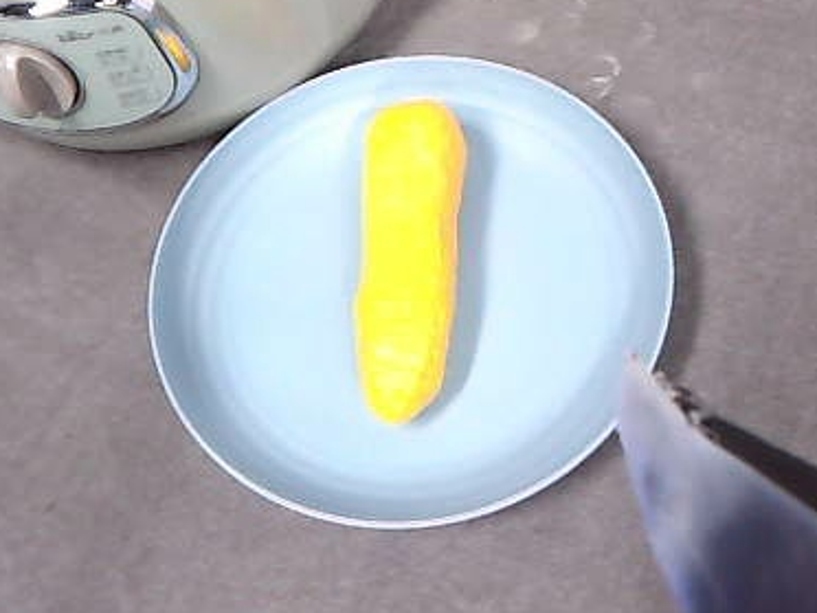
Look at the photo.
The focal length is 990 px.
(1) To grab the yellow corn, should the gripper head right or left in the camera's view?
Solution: right
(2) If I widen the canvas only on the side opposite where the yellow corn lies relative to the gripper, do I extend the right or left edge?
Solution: left
